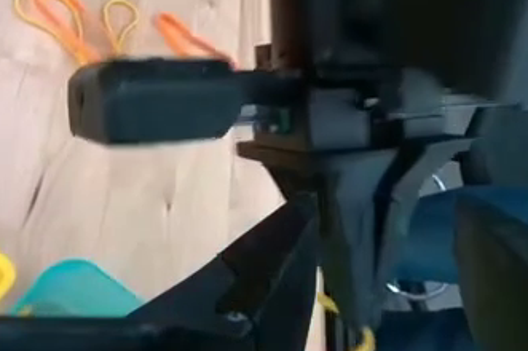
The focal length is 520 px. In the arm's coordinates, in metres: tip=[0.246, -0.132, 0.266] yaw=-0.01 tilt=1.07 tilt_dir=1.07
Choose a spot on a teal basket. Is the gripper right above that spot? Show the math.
Teal basket: at (74, 292)
Where the gripper would land: (24, 348)
Offset right in the image ≈ 0.009 m
Offset up in the image ≈ 0.025 m
Image right, in the arm's axes = (cos(yaw), sin(yaw)) = (cos(-0.01), sin(-0.01)) = (1.000, -0.010)
Image up, in the arm's axes = (-sin(yaw), cos(yaw)) = (0.010, 1.000)
Move = offset right * image right + offset up * image up = 0.009 * (1.000, -0.010) + 0.025 * (0.010, 1.000) = (0.009, 0.025) m
Goal = tip + move = (0.246, -0.132) + (0.009, 0.025) = (0.255, -0.107) m
Length of the move = sqrt(0.009^2 + 0.025^2) = 0.027 m
Lined up (within 0.02 m)? 0.027 >= 0.02, so no
